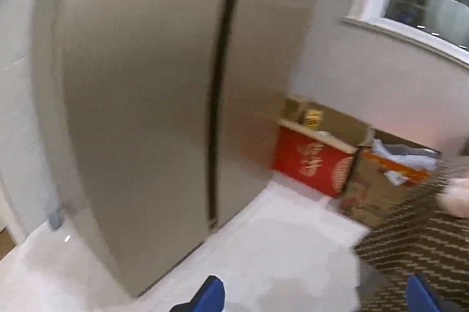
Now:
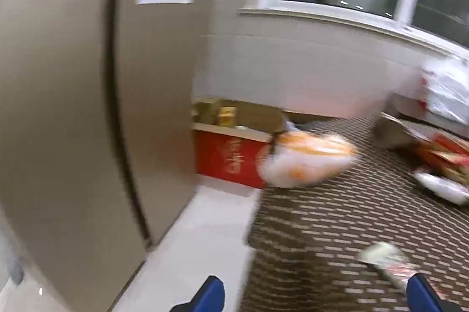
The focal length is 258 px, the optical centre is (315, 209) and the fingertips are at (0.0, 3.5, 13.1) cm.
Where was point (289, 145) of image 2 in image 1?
out of view
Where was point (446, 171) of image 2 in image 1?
out of view
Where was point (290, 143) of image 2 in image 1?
out of view
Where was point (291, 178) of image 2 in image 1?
out of view
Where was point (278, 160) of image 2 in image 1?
[460, 192]
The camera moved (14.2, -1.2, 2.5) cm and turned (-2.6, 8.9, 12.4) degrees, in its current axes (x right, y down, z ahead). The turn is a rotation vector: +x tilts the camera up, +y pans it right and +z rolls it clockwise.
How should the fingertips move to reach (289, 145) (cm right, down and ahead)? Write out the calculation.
Match in image 1: out of view, so can't triangulate
Depth ≈ 21.7 cm
Right of the camera = (x - centre x) * depth / focal length = (289 - 315) * 21.7 / 258 = -2.2 cm
Down from the camera = (y - centre y) * depth / focal length = (145 - 209) * 21.7 / 258 = -5.4 cm
Offset = (right, down, depth) - fingertips = (-2.2, -5.4, 21.7) - (0.0, 3.5, 13.1) = (-2.2, -8.9, 8.6) cm
Between the fingers? no
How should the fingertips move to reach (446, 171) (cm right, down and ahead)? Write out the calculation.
Match in image 1: out of view, so can't triangulate
Depth ≈ 27.2 cm
Right of the camera ≈ 15.3 cm
Down from the camera ≈ -4.4 cm
Offset = (right, down, depth) - fingertips = (15.3, -4.4, 27.2) - (0.0, 3.5, 13.1) = (15.3, -7.9, 14.1) cm
Between the fingers? no
